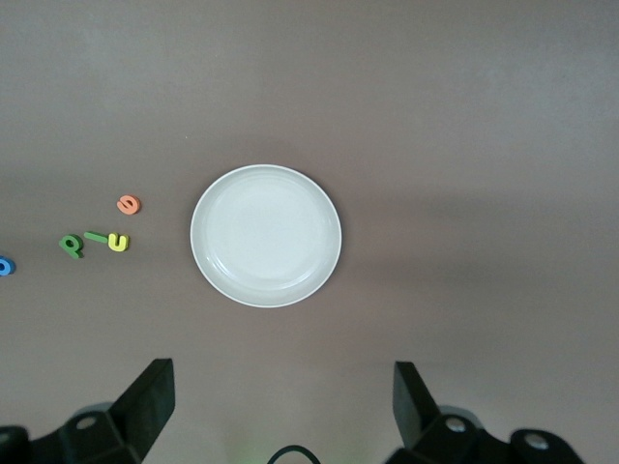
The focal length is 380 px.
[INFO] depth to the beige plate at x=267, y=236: 51.7 cm.
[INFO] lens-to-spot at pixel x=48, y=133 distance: 47.3 cm.
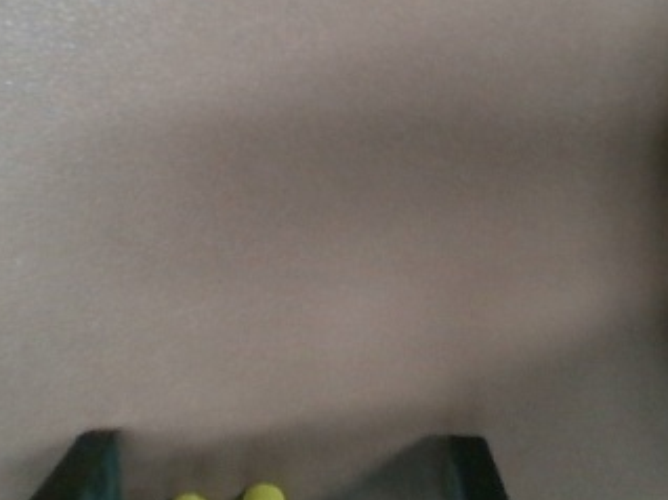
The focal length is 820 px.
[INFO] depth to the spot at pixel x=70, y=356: 15.2 cm.
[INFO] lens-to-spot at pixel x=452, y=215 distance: 15.0 cm.
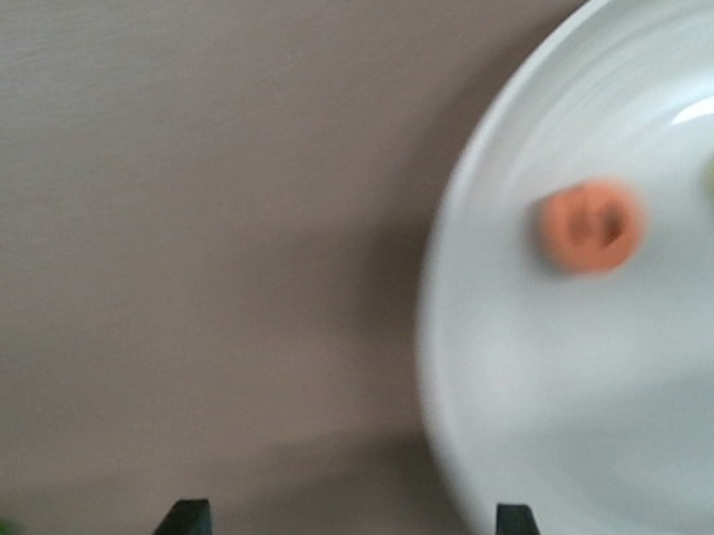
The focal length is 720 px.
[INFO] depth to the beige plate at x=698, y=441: 21.2 cm.
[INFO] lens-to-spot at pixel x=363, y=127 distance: 19.8 cm.
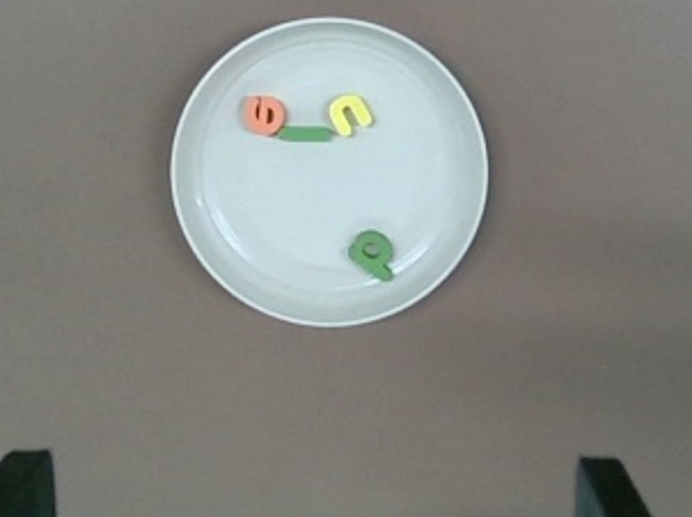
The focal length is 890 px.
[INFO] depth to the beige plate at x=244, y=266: 59.4 cm.
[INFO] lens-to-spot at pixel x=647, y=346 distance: 61.5 cm.
